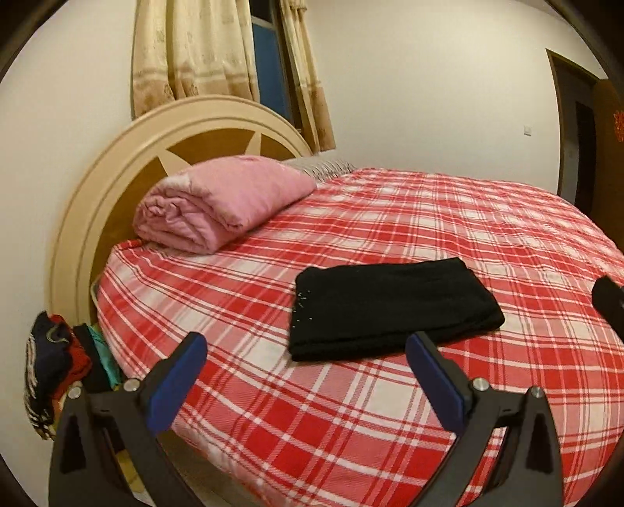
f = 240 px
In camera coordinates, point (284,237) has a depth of 612 millimeters.
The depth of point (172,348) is 333 millimeters.
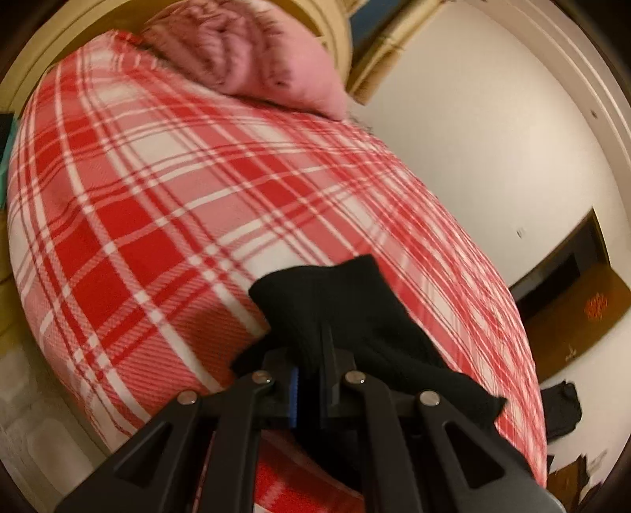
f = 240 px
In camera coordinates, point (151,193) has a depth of 142 millimeters.
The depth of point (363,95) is 1419 millimeters.
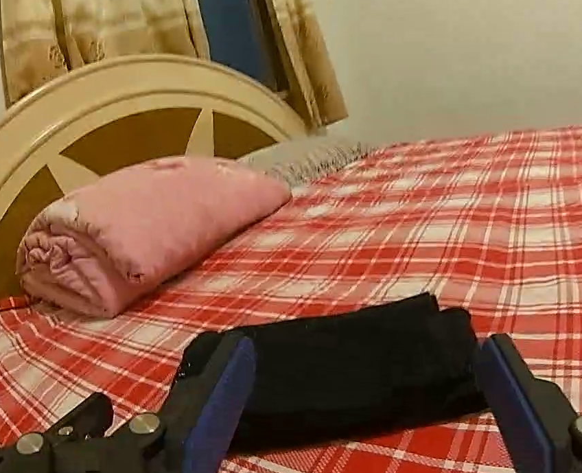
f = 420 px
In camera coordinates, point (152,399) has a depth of 442 millimeters.
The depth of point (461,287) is 483 millimeters.
